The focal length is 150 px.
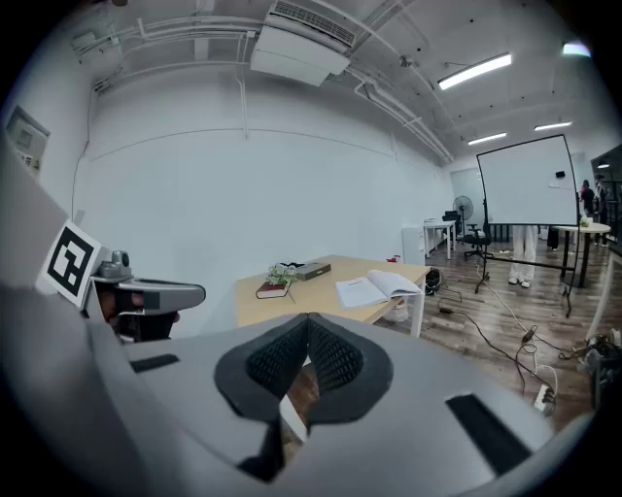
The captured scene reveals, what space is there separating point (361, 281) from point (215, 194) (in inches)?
49.66

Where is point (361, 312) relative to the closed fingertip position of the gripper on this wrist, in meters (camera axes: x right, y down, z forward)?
(0.189, 0.200, 0.387)

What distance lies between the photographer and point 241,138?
3.741ft

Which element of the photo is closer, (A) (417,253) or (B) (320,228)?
(B) (320,228)

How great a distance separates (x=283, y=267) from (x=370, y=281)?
486 mm

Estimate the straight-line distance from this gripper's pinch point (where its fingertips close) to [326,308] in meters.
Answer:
0.511

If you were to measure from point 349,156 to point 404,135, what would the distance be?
7.806ft

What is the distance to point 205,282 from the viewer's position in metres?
1.028

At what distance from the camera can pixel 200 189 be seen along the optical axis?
1003 millimetres

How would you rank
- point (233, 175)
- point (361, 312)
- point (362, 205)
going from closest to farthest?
point (361, 312) < point (233, 175) < point (362, 205)

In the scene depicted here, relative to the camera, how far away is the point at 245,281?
107.8cm

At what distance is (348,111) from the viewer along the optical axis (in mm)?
1816

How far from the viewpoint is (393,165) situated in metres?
2.324

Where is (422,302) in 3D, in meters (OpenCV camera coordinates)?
(0.685, 0.367, 0.746)

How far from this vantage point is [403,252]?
2401mm

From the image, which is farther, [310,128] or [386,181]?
[386,181]

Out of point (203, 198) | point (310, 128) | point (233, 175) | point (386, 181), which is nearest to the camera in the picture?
point (203, 198)

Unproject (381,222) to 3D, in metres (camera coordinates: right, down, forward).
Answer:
(1.062, -0.308, 2.090)

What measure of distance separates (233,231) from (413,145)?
4.415 metres

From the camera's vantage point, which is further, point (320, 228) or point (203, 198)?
point (320, 228)

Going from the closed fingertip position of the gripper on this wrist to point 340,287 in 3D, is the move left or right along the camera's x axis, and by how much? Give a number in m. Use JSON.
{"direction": "right", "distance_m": 0.153}

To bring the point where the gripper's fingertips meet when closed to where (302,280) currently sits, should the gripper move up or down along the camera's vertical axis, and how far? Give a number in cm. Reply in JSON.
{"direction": "down", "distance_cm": 18.8}

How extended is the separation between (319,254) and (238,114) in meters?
1.699

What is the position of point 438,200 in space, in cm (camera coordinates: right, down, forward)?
(393.0, -131.6, 360.3)

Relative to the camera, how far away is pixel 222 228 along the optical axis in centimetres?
109.9

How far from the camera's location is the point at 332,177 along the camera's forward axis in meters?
1.643

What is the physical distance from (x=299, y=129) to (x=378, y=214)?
5.096 ft
